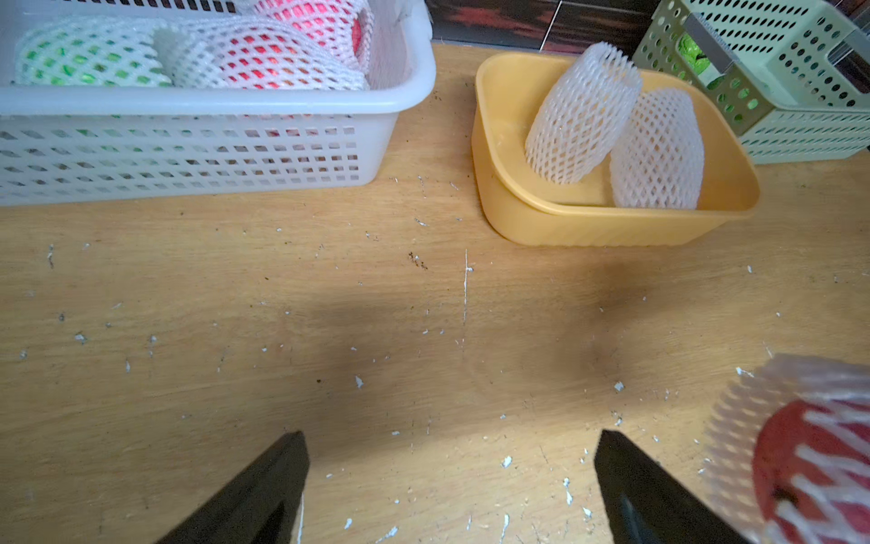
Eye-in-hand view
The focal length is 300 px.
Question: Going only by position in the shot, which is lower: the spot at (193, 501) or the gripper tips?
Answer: the spot at (193, 501)

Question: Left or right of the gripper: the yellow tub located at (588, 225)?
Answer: right

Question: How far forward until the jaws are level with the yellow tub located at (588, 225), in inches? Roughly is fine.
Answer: 6

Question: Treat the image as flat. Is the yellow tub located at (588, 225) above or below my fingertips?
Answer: above

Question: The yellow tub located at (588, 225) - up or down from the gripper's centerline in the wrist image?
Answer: up

